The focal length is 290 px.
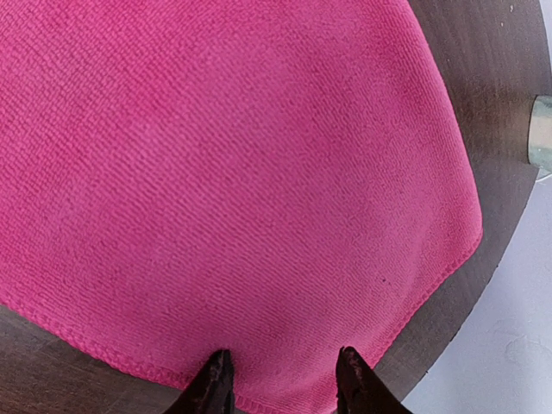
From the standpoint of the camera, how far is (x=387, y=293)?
11.8 centimetres

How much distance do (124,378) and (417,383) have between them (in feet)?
0.896

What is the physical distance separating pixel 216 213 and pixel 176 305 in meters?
0.029

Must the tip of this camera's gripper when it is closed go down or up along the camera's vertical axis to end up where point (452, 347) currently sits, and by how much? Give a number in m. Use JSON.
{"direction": "down", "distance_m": 0.102}

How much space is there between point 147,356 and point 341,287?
7.2 centimetres

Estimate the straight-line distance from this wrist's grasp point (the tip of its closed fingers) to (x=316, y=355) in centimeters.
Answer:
2.4

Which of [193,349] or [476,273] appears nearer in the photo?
[193,349]

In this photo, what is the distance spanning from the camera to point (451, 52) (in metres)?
0.108

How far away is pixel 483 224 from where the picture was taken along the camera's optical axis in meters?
0.180

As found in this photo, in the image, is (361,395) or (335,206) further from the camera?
(335,206)

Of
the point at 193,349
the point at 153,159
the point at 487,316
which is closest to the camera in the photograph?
the point at 153,159

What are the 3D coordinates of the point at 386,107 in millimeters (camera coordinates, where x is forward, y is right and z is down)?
(90, 36, -33)

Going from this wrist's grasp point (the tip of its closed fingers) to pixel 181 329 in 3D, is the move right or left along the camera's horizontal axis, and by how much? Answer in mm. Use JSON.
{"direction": "left", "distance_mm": 31}

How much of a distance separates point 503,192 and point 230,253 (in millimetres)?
227

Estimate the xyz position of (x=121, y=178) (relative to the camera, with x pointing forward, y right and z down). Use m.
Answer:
(0.059, -0.036, -0.006)

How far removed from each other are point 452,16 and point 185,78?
0.129m

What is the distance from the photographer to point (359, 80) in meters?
0.082

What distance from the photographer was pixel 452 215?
12.0 cm

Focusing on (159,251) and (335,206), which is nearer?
(159,251)

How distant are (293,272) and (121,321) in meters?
0.055

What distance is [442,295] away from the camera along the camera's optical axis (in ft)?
0.578

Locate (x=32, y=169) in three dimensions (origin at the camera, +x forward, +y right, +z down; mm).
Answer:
(48, -54, -8)

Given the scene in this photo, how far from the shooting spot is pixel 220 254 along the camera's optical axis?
0.077 m

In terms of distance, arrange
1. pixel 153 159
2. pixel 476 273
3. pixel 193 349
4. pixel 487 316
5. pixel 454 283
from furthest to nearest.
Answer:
pixel 487 316, pixel 476 273, pixel 454 283, pixel 193 349, pixel 153 159

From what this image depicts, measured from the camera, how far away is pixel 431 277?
5.20 inches

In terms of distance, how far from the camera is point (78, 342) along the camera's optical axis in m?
0.062

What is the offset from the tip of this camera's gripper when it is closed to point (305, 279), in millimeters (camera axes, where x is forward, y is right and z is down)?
(2, 7, -30)
